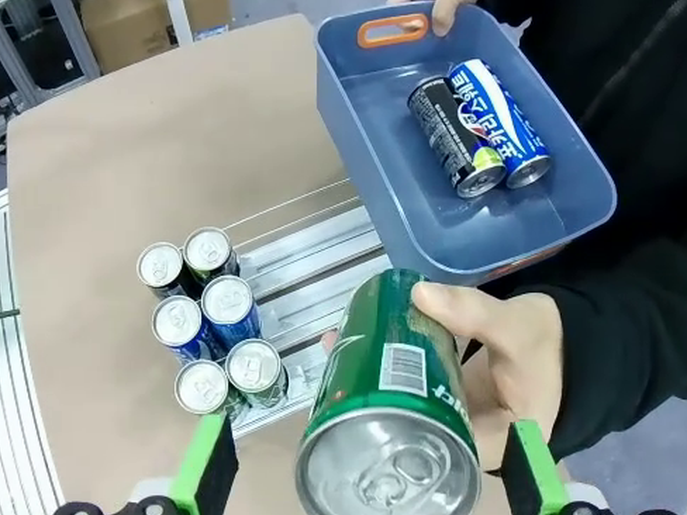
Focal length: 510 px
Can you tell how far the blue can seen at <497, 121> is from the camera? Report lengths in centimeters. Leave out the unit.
44.4
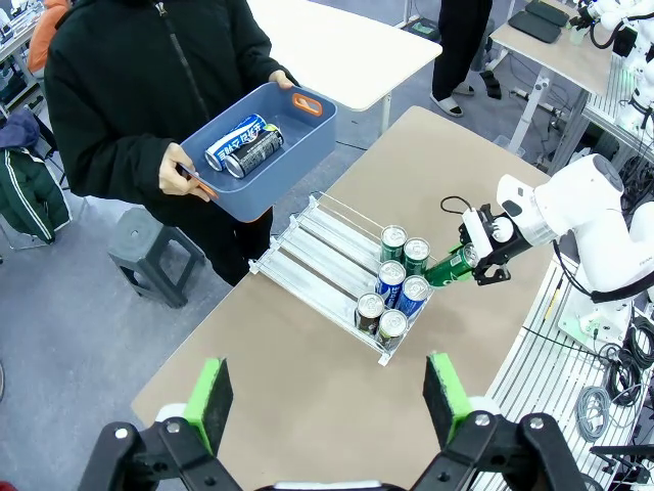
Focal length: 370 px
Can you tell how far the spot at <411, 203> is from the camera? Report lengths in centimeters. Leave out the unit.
93.2
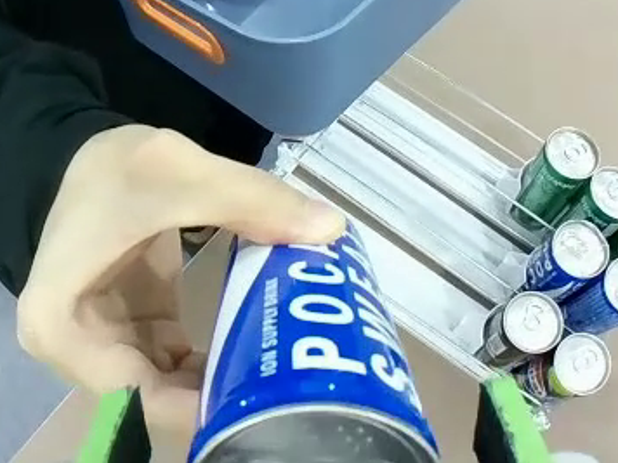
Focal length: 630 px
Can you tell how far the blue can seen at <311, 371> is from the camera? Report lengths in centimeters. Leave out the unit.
13.1
